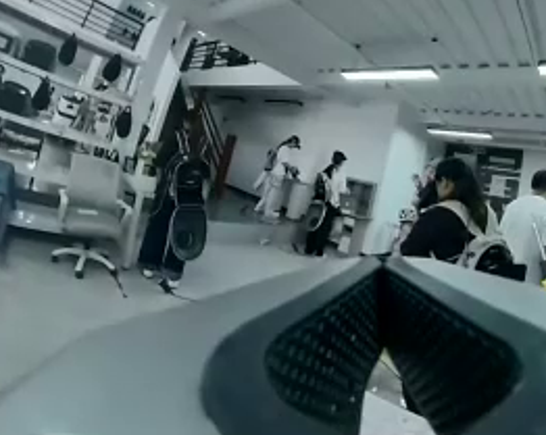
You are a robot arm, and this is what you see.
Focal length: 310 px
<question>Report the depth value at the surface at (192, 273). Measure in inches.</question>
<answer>It's 125.9 inches away.</answer>
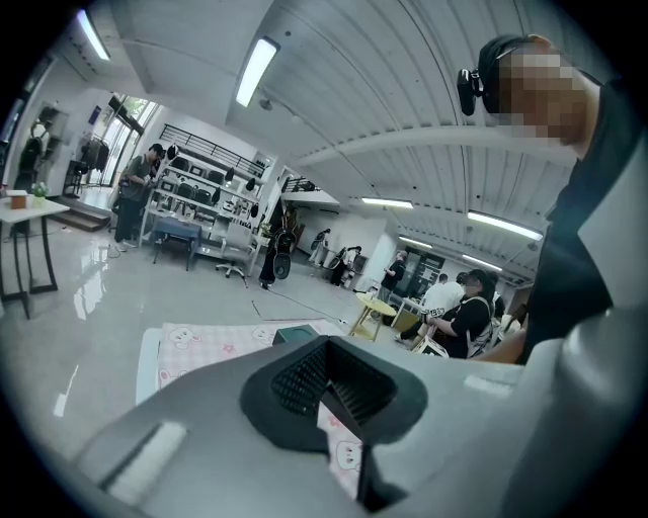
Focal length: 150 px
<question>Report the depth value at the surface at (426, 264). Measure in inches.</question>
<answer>It's 179.3 inches away.</answer>
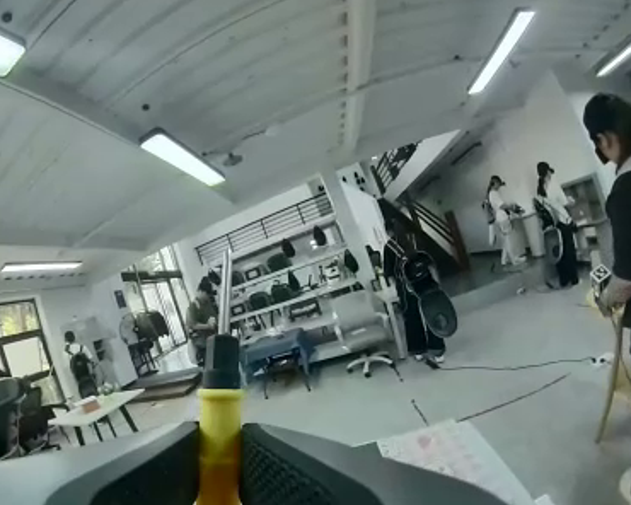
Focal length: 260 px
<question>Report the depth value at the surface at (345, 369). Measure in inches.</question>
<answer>It's 115.9 inches away.</answer>
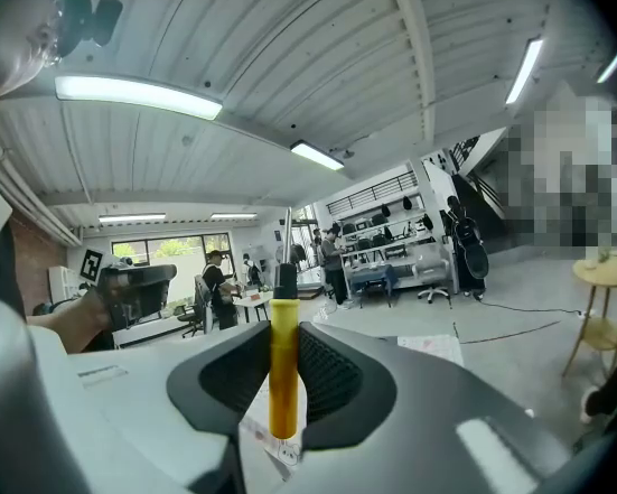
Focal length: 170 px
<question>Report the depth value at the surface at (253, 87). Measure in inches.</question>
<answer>It's 44.6 inches away.</answer>
